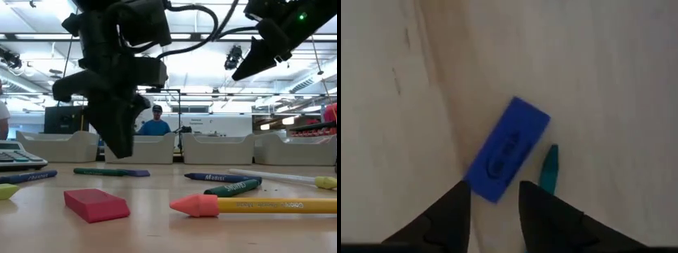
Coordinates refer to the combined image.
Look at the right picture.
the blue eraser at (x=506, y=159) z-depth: 12.7 cm
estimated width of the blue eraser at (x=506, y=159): 2.1 cm
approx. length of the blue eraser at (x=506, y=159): 5.1 cm
